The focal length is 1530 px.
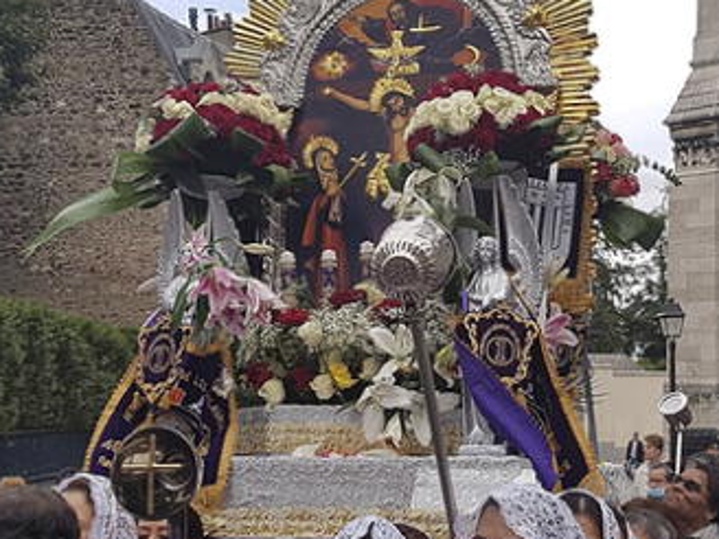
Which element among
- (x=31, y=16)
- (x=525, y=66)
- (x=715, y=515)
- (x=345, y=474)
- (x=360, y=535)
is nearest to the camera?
(x=360, y=535)

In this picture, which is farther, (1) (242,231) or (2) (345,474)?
(1) (242,231)

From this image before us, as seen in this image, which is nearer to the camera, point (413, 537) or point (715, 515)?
point (413, 537)

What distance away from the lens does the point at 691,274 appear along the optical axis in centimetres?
2986

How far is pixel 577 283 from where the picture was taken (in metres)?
10.0

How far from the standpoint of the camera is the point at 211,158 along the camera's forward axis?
954 cm

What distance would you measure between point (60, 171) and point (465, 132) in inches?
998

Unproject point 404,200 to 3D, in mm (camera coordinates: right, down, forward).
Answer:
(235, -362, 8048)

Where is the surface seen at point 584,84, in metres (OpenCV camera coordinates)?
(1.46, -1.20, 9.98)

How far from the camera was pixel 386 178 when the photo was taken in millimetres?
9885

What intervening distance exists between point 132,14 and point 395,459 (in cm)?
2602

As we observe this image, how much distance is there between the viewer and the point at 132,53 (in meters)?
33.0

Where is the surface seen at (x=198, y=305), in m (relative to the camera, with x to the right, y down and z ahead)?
(-0.91, 0.21, 8.69)

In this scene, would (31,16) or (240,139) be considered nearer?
(240,139)

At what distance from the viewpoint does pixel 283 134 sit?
32.7 ft

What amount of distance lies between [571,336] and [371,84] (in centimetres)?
233

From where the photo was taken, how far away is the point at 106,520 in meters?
4.58

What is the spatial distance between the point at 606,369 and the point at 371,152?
2379cm

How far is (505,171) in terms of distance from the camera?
9.25 metres

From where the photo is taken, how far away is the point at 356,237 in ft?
34.4

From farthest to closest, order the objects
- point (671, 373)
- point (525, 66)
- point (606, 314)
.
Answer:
point (606, 314), point (671, 373), point (525, 66)

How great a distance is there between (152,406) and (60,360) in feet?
57.7

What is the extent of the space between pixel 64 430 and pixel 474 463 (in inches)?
735
